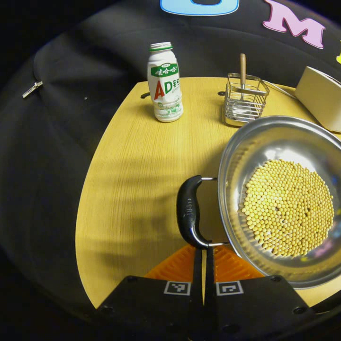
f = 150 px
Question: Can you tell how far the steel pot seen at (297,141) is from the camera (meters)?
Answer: 0.188 m.

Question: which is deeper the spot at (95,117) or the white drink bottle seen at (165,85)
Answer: The spot at (95,117).

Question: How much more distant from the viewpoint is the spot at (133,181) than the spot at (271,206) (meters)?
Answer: 0.061 m.

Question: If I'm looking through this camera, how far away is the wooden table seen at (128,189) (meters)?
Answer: 0.225 m.

